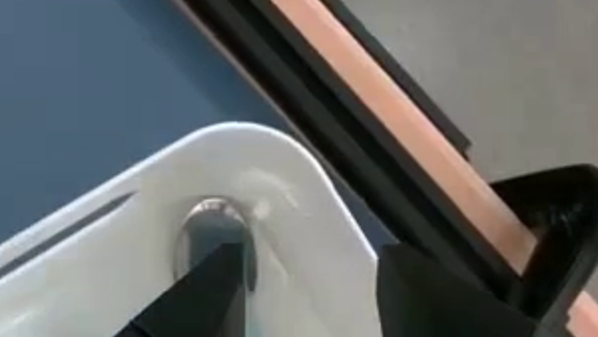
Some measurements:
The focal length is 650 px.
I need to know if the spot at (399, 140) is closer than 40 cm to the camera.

yes

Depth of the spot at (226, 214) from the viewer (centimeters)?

22.3 cm

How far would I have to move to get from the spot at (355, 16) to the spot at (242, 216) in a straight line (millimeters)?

974 mm

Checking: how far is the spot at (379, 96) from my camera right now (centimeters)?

24.9 cm

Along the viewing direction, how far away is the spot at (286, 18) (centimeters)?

24.5 cm

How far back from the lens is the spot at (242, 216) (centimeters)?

22.4 cm

